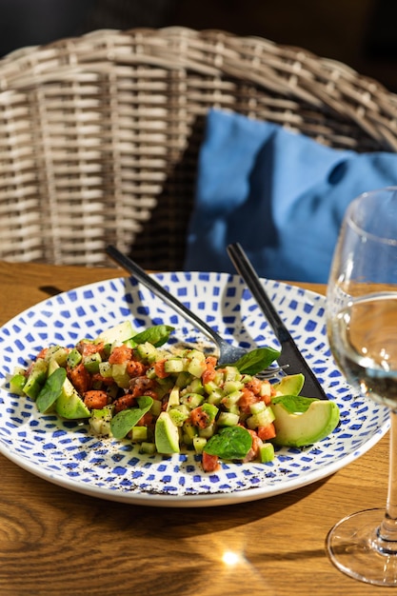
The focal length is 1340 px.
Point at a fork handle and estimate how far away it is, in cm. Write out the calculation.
Location: (161, 292)
Edge pixels: (108, 247), (220, 342)
Size in the image = √((220 − 108)² + (342 − 247)²) = 147 px
Physical size ≈ 11.8 cm
Depth = focal length × physical size ÷ size in the image = 1340 × 11.8 ÷ 147 = 107.6 cm
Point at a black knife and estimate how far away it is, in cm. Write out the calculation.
Location: (275, 325)
Edge pixels: (231, 245), (323, 399)
Size in the image = √((323 − 231)² + (399 − 245)²) = 179 px
Physical size ≈ 13.7 cm
Depth = focal length × physical size ÷ size in the image = 1340 × 13.7 ÷ 179 = 102.6 cm
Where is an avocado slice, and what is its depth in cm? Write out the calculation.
Location: (303, 420)
Edge pixels: (274, 422), (339, 417)
Size in the image = √((339 − 274)² + (422 − 417)²) = 65 px
Physical size ≈ 4.3 cm
Depth = focal length × physical size ÷ size in the image = 1340 × 4.3 ÷ 65 = 88.6 cm
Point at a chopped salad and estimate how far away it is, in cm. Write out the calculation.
Location: (159, 395)
Edge pixels: (16, 369), (305, 398)
Size in the image = √((305 − 16)² + (398 − 369)²) = 290 px
Physical size ≈ 19.8 cm
Depth = focal length × physical size ÷ size in the image = 1340 × 19.8 ÷ 290 = 91.5 cm
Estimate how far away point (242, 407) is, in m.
0.89
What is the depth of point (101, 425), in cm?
90.3
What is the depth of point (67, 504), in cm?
87.1
